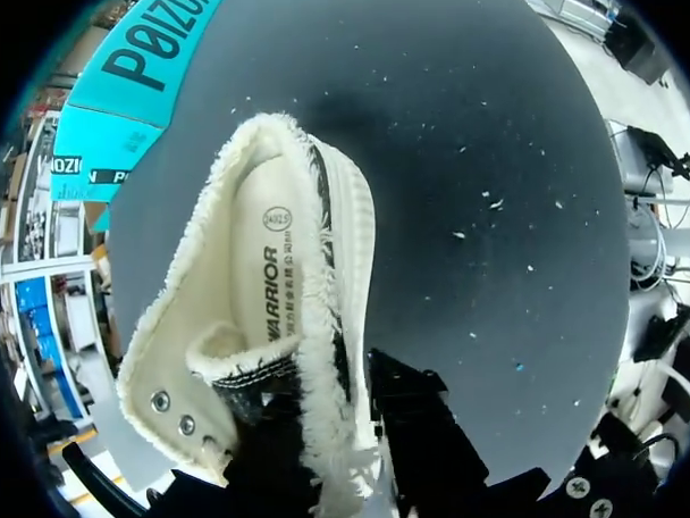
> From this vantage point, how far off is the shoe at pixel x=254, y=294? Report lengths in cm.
11.0
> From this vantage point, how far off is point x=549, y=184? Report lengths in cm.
8.5
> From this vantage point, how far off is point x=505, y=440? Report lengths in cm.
9.4
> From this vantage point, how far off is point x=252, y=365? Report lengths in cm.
7.6
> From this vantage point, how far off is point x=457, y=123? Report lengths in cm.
10.1
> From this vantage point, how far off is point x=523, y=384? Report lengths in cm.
9.2
